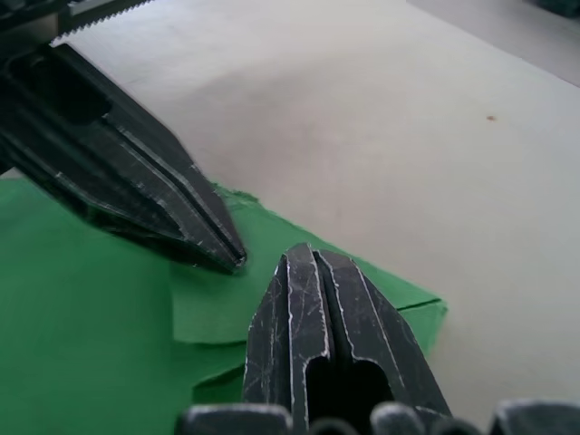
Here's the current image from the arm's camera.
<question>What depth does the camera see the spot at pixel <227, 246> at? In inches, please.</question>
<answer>~4 in</answer>
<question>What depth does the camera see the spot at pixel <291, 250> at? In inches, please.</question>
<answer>~4 in</answer>
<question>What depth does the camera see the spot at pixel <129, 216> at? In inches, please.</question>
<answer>~4 in</answer>
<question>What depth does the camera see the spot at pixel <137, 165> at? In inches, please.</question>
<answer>~4 in</answer>
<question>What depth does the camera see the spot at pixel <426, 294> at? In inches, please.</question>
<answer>~4 in</answer>
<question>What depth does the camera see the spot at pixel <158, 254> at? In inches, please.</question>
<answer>~4 in</answer>
